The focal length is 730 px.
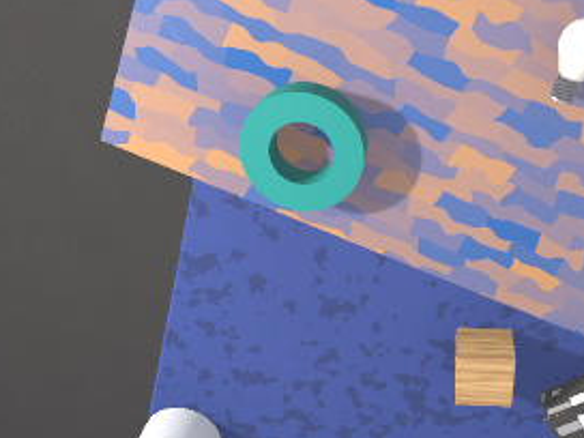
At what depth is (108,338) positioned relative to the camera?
127.9cm

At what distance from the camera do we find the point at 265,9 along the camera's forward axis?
35.6 centimetres

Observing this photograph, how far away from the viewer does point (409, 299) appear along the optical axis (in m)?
0.407

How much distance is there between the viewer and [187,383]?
460 millimetres

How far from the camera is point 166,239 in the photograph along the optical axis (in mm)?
1177

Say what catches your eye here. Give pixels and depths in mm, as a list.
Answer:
- bulb (580,56): 311 mm
- block (484,368): 380 mm
